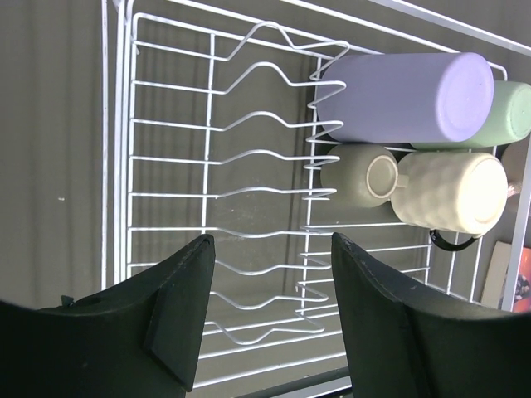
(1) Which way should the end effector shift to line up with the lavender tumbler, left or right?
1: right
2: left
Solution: 1
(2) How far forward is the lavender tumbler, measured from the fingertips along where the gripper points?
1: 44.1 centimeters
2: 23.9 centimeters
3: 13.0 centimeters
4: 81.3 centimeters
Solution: 3
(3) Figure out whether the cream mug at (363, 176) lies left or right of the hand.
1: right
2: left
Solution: 1
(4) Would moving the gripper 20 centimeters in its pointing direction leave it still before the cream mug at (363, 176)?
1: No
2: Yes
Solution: 1
